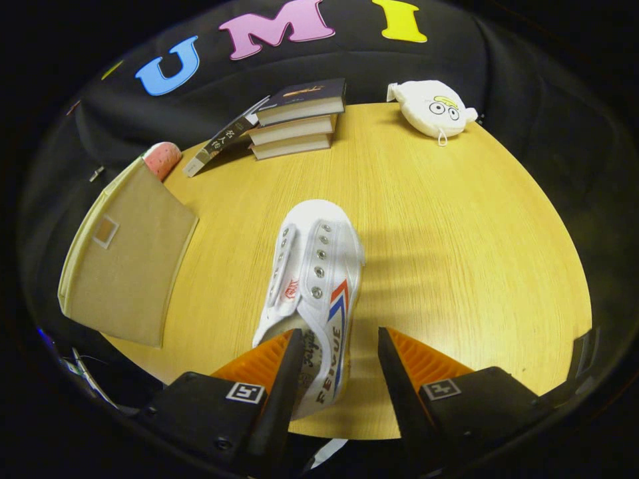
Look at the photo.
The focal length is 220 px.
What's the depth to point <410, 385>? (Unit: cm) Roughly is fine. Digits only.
7
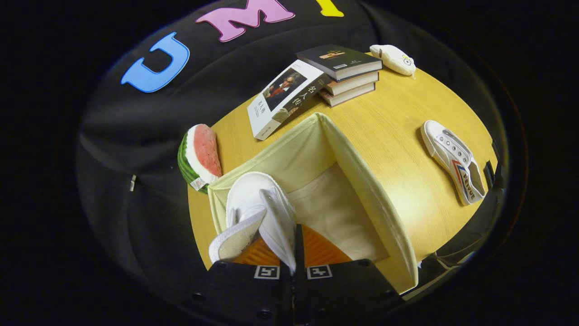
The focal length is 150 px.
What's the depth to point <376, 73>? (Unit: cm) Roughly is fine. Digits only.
27
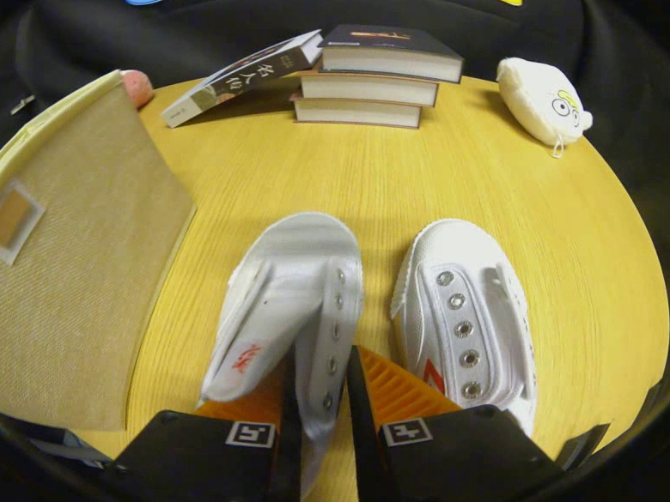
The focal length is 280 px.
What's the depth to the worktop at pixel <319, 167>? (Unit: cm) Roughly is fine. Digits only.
29
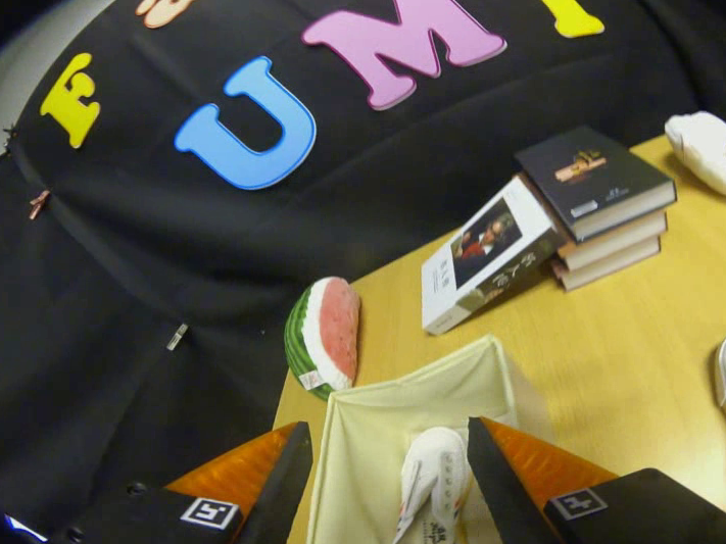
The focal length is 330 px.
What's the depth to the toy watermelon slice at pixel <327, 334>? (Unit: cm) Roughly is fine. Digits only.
57
